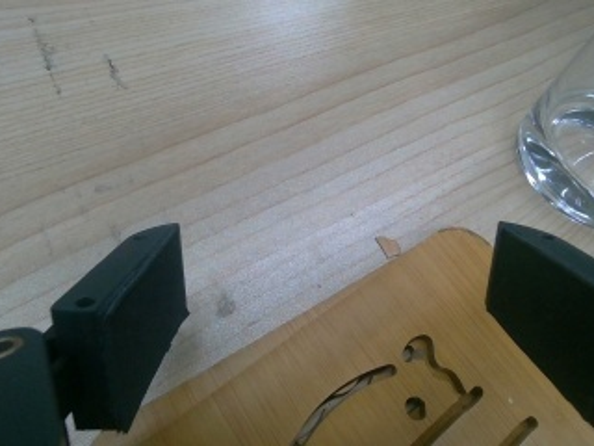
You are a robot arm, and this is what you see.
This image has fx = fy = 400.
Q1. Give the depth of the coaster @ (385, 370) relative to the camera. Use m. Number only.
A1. 0.115

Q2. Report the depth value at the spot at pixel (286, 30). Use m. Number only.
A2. 0.177

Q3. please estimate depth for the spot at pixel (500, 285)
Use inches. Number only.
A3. 3.6

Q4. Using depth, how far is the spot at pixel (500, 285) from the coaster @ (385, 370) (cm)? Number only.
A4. 4.2

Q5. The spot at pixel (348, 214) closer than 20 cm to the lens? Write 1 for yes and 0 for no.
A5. 1

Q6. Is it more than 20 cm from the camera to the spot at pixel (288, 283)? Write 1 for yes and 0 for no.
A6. 0

